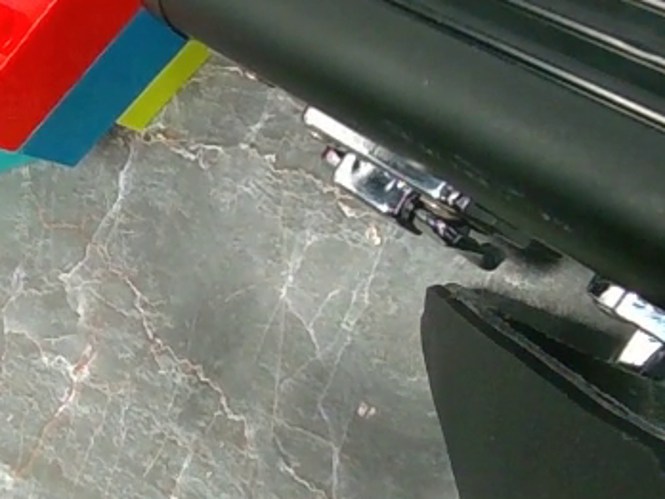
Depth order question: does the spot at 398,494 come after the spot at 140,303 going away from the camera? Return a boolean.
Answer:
False
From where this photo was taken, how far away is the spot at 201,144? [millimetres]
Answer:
About 189 mm.
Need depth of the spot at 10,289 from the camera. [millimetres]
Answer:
About 213 mm.
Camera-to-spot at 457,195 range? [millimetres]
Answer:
About 111 mm.
